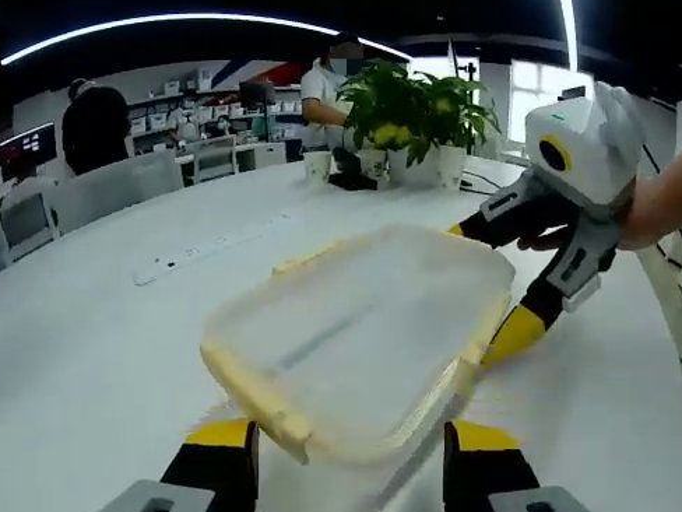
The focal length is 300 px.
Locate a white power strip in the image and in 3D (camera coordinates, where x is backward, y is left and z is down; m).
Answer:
[190, 255], at (-0.367, 0.205, -0.005)

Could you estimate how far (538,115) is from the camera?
0.138 m

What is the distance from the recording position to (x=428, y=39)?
15.294 feet

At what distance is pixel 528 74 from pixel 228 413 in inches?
257.19

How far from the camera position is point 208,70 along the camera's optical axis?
451.8 cm

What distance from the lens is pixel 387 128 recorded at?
0.573 m

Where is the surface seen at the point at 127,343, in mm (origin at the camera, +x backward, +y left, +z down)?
(-207, 193, 72)

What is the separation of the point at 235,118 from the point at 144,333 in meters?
5.390

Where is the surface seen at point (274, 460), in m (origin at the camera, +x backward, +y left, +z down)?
(-0.127, 0.037, 0.107)

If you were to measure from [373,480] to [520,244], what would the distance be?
8.34 inches

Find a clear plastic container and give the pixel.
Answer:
(358, 339)

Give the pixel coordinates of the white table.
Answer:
(64, 374)

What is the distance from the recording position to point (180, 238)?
430 mm

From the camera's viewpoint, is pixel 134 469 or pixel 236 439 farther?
pixel 134 469

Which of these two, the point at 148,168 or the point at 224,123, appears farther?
the point at 224,123

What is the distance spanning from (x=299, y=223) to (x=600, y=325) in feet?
1.407

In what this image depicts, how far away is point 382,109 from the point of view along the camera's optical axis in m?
0.605

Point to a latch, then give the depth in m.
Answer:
[287, 430], 0.077 m

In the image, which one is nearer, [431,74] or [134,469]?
[134,469]

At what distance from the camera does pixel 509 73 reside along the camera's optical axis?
433.8 cm

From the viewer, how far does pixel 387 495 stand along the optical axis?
4.23 inches
